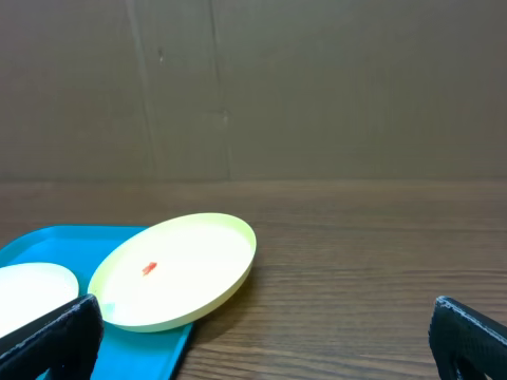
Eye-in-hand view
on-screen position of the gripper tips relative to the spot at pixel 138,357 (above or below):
Above
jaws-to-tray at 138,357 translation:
Left by 11 centimeters, down by 19 centimeters, forward by 14 centimeters
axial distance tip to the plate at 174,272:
24 centimeters
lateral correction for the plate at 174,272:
Left
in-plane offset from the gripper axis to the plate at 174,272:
Left by 10 centimeters, down by 18 centimeters
